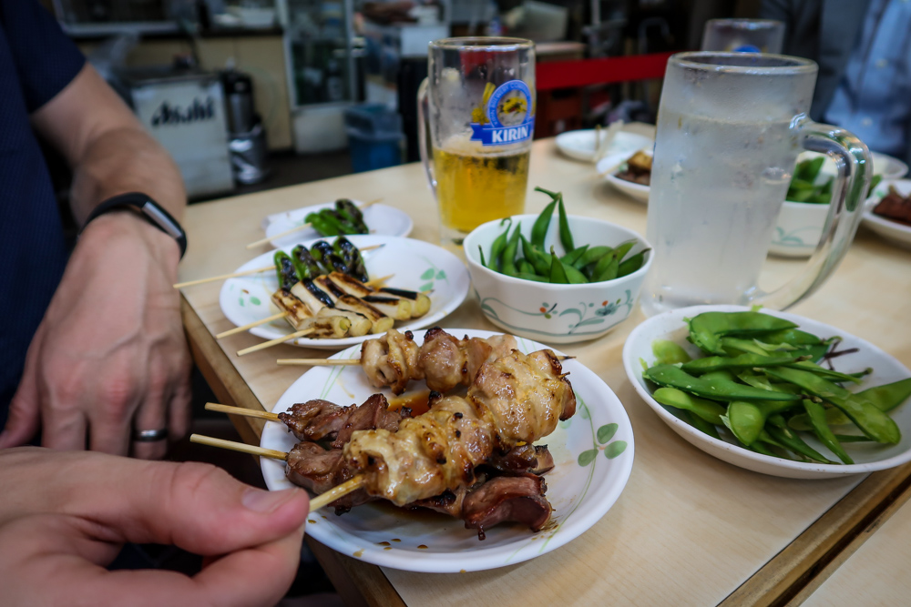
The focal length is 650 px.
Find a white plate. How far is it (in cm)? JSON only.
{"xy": [451, 533], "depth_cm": 27.3}
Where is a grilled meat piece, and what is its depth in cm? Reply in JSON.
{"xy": [465, 429], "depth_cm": 28.5}
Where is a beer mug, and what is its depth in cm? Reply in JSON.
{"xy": [740, 179], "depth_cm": 38.6}
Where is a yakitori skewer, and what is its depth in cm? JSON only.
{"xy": [256, 272], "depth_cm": 45.1}
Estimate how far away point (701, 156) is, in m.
0.391
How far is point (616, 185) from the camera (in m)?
0.606
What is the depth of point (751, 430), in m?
0.301
